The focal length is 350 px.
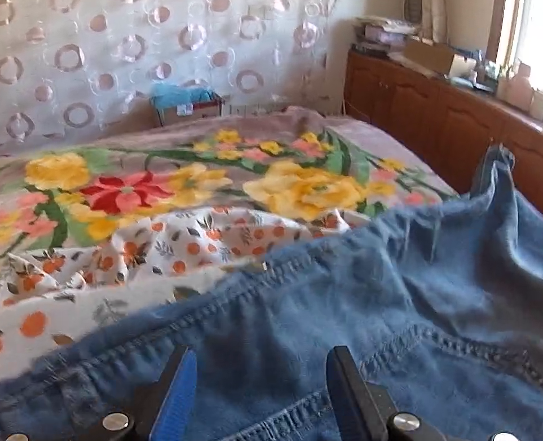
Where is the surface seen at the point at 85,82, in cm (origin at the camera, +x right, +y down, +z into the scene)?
(-86.8, -69.3, 140.2)

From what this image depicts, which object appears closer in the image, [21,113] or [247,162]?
[247,162]

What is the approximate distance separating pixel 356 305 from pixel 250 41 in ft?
5.745

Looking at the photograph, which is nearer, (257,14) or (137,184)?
(137,184)

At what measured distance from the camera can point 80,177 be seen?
788mm

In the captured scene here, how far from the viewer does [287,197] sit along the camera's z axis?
31.07 inches

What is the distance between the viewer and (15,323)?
0.164 m

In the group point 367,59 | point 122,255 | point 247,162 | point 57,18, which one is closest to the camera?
point 122,255

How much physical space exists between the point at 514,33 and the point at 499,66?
23.8 cm

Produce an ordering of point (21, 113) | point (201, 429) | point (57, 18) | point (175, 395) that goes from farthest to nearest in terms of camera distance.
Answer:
1. point (21, 113)
2. point (57, 18)
3. point (201, 429)
4. point (175, 395)

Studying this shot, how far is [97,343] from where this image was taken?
0.147 metres

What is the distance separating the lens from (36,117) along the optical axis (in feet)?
4.483

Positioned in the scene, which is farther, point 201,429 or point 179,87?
point 179,87

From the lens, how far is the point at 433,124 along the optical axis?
146.3 centimetres

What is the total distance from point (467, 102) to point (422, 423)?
1.546 meters

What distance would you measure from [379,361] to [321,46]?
1929 millimetres

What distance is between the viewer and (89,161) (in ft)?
2.811

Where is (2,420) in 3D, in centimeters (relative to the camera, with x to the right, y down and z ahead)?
(-13.6, 9.4, 11.3)

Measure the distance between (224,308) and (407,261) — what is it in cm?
11.9

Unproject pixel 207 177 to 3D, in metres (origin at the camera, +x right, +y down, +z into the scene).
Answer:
(-0.154, -0.105, 0.829)

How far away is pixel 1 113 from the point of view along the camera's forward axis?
126.3cm

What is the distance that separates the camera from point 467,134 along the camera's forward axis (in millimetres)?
1301

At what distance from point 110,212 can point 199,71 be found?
1.199m
